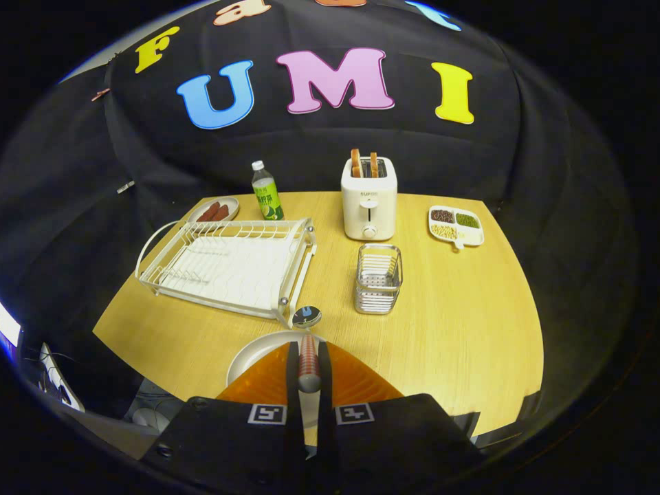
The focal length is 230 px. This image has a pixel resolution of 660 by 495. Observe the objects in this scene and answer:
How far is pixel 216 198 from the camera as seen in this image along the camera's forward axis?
31.42 inches

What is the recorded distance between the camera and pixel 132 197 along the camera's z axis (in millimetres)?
723

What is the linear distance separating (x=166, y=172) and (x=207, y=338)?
2.827 feet

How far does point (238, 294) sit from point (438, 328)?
39.3cm

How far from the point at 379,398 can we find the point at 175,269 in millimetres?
620

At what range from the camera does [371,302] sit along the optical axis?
354 mm

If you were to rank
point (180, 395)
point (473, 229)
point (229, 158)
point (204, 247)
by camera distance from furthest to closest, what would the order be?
1. point (229, 158)
2. point (204, 247)
3. point (473, 229)
4. point (180, 395)

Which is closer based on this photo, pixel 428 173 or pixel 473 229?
pixel 473 229

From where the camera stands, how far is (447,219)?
543 mm

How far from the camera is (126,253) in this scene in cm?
74.4

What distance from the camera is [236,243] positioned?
1.832ft

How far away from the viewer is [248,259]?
1.661 feet

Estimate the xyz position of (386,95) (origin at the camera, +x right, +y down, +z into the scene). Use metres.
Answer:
(0.186, -0.538, 0.526)

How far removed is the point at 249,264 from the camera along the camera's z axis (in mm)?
493

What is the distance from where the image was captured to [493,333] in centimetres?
30.1

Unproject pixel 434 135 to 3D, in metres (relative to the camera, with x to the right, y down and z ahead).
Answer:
(0.362, -0.436, 0.611)

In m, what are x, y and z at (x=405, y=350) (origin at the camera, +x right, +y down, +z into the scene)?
(0.127, 0.187, 0.314)

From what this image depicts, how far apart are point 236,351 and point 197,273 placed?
26.6 centimetres

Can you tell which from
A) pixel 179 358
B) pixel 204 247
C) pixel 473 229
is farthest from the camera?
pixel 204 247

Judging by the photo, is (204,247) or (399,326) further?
(204,247)

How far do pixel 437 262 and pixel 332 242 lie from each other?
251mm

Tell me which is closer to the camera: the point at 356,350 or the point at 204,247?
the point at 356,350

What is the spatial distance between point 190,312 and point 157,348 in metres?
0.131
